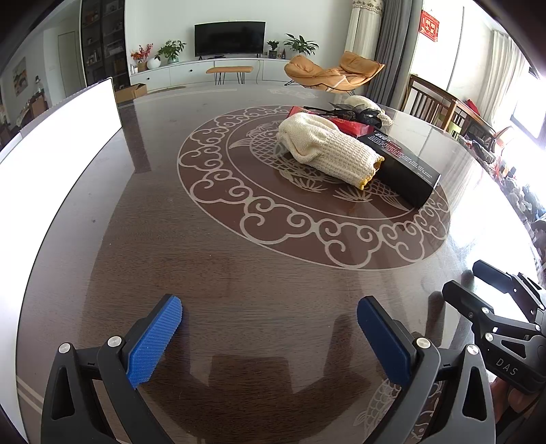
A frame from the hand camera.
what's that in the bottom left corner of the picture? it's a black gripper finger with a blue pad on its tip.
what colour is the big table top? dark brown
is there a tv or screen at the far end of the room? yes, there is
Compare the depth of point [200, 308] and point [201, 377]; which is closer to the camera? Use a full sentence. When point [200, 308] and point [201, 377] are compared by distance to the camera, the closer is point [201, 377].
How far back from the lens is point [253, 279]? No need to be exact. Use a full sentence. The camera depth at point [253, 279] is 13 centimeters.
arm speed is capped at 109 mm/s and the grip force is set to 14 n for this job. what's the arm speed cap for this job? the arm speed is capped at 109 mm/s.
Depth reading at point [389, 230]? No need to be exact. Use a full sentence. The distance from the camera to point [389, 230] is 17 centimeters.
depth check: point [295, 58] vs the spot at [345, 125], which is farther
Use a full sentence. Looking at point [295, 58] and the spot at [345, 125], the one further back is point [295, 58].
